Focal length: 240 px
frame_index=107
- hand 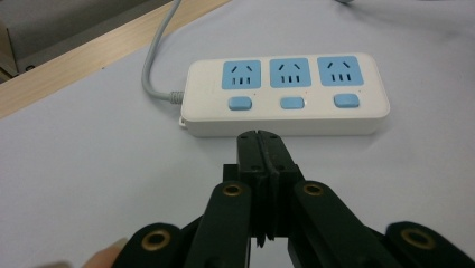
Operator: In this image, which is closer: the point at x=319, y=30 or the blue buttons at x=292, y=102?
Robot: blue buttons at x=292, y=102
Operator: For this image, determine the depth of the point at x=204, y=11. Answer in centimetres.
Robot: 34.8
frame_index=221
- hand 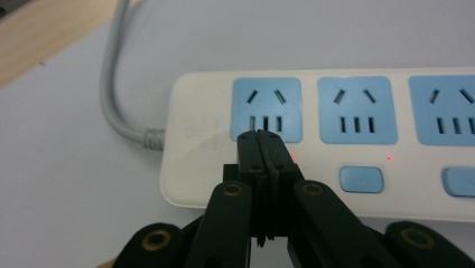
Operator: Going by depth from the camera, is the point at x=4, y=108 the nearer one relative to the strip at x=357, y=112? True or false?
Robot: false
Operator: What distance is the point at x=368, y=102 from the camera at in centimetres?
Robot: 11.5
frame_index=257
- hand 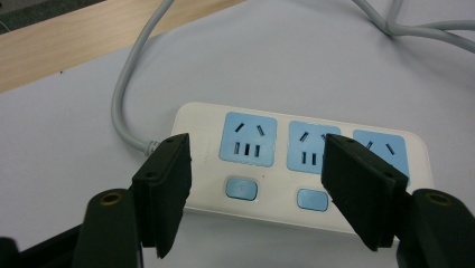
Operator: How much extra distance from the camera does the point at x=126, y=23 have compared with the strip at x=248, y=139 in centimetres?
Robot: 10.5
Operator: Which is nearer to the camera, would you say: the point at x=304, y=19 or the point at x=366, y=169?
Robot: point at x=366, y=169
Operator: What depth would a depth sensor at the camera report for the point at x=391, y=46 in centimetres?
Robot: 23.3
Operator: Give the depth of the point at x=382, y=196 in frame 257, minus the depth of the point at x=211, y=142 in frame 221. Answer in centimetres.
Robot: -5.0
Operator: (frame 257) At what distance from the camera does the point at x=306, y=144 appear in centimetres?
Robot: 15.7
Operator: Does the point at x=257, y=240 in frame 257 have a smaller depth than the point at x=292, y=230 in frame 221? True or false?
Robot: false
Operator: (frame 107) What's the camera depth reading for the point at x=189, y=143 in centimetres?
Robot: 22.4
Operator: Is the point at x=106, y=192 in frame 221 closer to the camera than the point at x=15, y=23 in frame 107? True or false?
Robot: true
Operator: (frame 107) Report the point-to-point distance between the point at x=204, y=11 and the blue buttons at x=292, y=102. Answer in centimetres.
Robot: 23.3
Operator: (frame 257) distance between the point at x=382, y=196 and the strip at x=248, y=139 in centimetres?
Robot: 9.5
